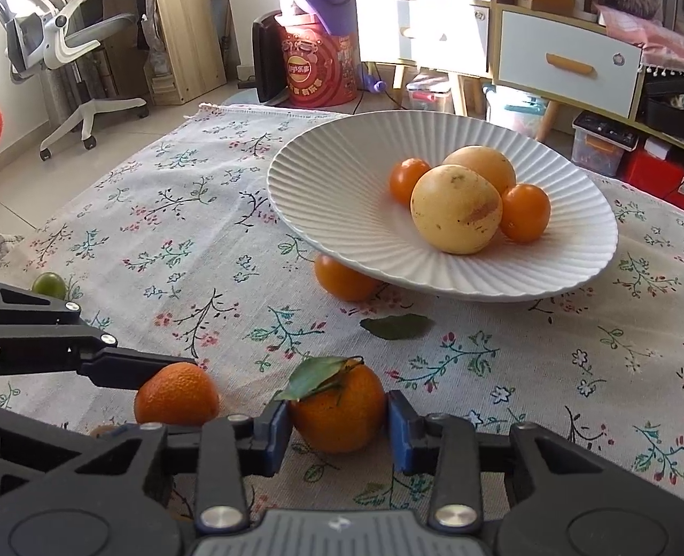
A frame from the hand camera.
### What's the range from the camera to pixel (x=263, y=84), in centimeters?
126.2 cm

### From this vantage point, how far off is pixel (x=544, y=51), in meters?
0.776 m

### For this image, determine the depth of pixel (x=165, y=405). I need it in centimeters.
13.6 cm

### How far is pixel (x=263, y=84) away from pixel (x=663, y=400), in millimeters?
1410 mm

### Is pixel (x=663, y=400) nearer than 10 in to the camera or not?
Yes

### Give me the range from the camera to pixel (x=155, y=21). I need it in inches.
50.7 in

